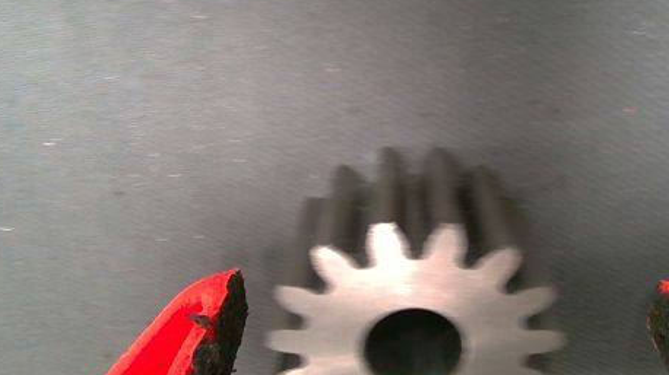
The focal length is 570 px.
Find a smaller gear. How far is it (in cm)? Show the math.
Pixel: (417, 336)
Edges: (311, 264), (546, 353)
Apparent span = √((546 − 311)² + (353 − 264)²) = 251 px
Actual span ≈ 3.7 cm
Depth = focal length × actual span ÷ apparent span = 570 × 3.7 ÷ 251 = 8.4 cm
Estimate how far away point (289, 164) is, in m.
0.100
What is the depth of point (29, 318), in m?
0.112
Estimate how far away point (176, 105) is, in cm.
9.5
